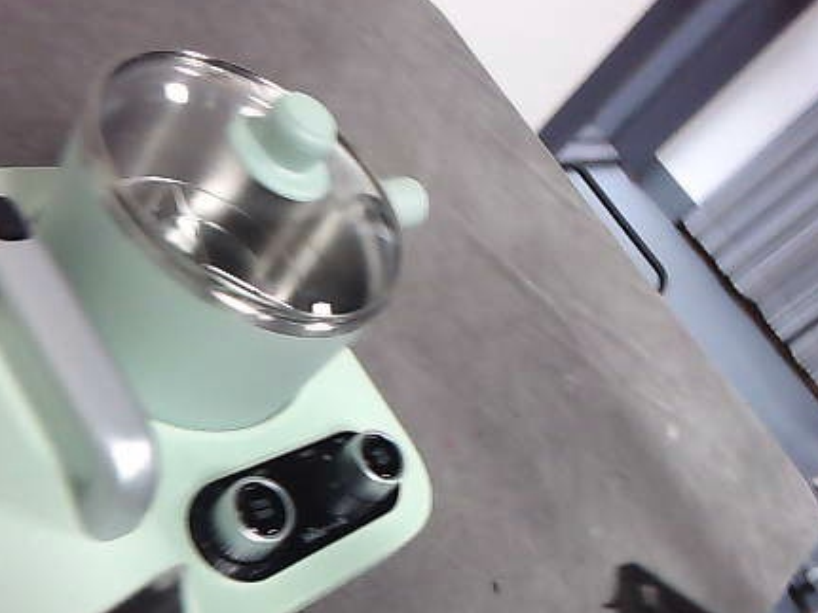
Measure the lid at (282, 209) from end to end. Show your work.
Actual size ≈ 15.1 cm
Opposite edges: (93, 106), (397, 273)
Size in the image = √((397 - 93)² + (273 - 106)²) = 347 px
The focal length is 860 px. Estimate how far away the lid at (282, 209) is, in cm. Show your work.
Distance = focal length · actual size / size in the image = 860 · 15.1 / 347 = 37.4 cm
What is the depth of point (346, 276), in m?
0.39
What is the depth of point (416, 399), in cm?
61.0
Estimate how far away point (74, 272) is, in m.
0.36
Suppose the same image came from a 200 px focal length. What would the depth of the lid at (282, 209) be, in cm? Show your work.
Distance = focal length · actual size / size in the image = 200 · 15.1 / 347 = 8.7 cm
